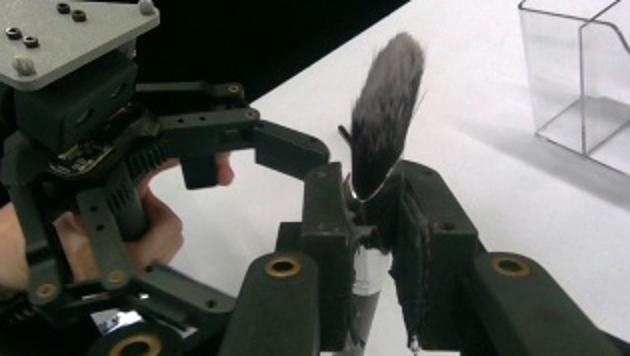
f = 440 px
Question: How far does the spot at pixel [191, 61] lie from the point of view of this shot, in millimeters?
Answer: 1163mm

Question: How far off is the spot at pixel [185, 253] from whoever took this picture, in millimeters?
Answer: 379mm

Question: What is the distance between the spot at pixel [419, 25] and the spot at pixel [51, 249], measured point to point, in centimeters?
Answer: 45.2cm

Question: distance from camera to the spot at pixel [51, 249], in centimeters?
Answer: 16.7cm

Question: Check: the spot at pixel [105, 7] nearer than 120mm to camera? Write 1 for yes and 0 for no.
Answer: 0

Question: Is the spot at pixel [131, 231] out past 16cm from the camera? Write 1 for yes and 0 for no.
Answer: 1

